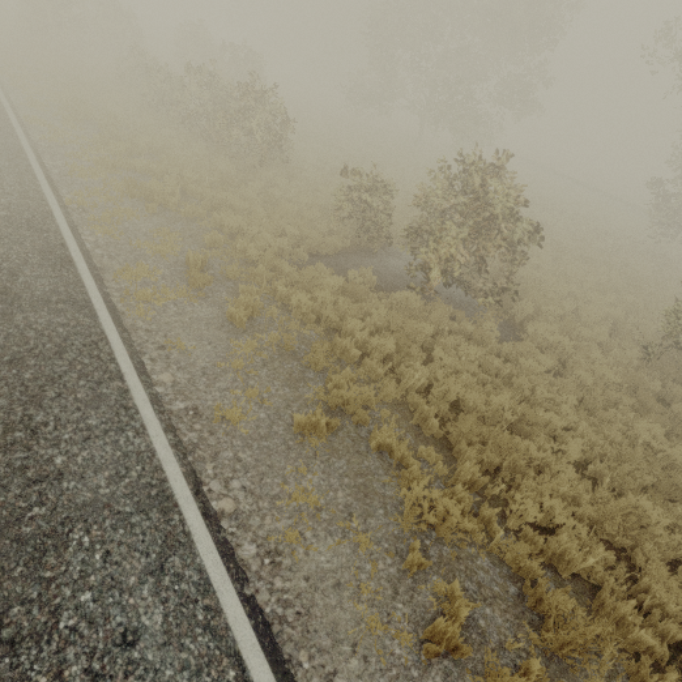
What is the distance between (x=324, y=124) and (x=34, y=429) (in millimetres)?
29558

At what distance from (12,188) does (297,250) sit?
644cm

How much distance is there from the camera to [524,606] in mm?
4819

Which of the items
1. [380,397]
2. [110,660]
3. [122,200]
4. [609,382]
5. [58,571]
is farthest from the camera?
[122,200]

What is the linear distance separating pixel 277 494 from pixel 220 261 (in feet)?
20.4

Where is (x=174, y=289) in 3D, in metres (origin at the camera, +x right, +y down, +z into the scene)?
(-3.24, -1.01, 8.34)

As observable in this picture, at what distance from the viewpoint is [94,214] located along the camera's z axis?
10101 mm

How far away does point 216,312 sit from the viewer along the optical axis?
26.6 ft

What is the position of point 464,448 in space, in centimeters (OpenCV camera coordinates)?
(202, 175, 670)

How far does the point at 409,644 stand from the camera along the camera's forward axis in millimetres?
4189

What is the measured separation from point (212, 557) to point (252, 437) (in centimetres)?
180

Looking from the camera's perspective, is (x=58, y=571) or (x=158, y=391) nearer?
(x=58, y=571)

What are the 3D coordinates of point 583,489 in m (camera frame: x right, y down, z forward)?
(3.79, 2.31, 6.35)

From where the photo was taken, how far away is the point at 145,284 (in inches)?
326

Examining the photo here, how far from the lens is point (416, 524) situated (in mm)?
5370

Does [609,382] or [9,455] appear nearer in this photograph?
[9,455]

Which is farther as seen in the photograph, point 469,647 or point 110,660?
point 469,647

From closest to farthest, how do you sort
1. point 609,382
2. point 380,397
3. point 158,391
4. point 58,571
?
point 58,571
point 158,391
point 380,397
point 609,382

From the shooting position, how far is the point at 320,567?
4.63 metres

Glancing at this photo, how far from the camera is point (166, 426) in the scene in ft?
18.2

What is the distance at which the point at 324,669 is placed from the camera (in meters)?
3.87
